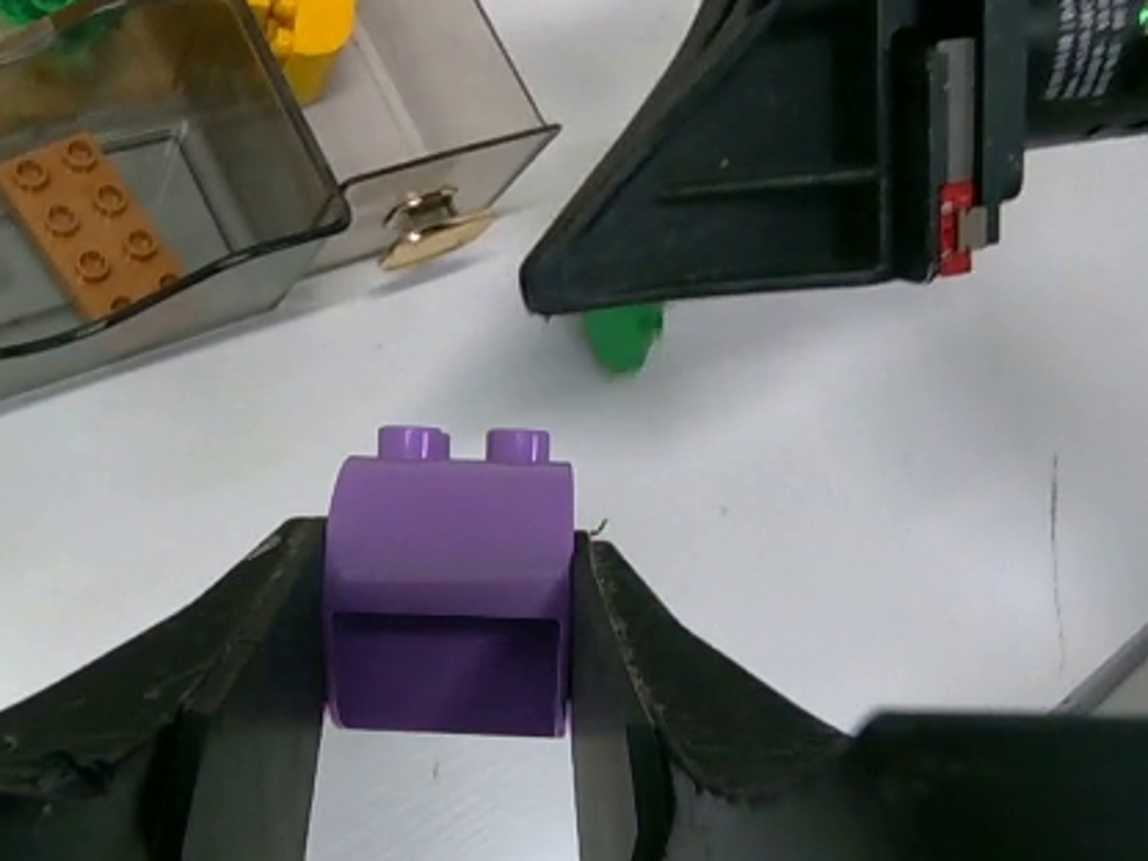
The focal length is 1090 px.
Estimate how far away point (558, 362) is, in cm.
38.7
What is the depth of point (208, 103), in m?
0.334
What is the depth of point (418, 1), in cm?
36.5
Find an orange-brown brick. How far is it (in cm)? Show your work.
Pixel: (92, 219)
Endpoints: (41, 253), (128, 194)
Size in pixels = sqrt((128 - 41)^2 + (253 - 194)^2) = 105 px
Real size ≈ 3.1 cm
Distance from the camera = focal length * real size / size in pixels = 1090 * 3.1 / 105 = 32.2 cm
